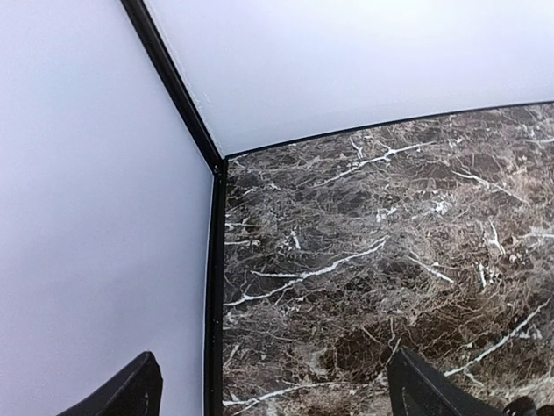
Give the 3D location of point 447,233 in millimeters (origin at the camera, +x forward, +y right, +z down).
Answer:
(448, 285, 43)

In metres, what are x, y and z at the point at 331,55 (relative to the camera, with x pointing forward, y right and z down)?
(0.538, 0.110, -0.300)

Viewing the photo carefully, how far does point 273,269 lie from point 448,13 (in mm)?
609

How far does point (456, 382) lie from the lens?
312 millimetres

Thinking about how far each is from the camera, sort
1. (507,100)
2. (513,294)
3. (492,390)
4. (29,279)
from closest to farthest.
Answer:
(29,279)
(492,390)
(513,294)
(507,100)

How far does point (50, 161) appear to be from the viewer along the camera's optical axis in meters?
0.23

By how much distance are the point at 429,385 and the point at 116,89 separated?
461 mm

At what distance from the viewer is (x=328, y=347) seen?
393mm

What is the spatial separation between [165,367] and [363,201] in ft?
1.38

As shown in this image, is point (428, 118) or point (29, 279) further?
point (428, 118)

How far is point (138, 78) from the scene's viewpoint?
0.43 m

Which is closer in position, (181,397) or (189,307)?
(181,397)

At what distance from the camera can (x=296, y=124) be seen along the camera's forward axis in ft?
2.18

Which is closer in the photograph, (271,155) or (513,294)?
(513,294)

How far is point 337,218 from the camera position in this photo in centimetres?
52.1

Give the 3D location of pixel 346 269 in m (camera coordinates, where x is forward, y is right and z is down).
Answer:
(0.459, 0.110, 0.097)

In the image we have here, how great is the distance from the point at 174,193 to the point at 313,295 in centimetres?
29.0

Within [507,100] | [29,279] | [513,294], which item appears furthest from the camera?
[507,100]

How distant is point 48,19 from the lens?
22.6 centimetres

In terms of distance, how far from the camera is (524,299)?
0.34 meters

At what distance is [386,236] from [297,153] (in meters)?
0.27

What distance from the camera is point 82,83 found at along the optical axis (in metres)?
0.29

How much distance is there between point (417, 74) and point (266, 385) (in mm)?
661
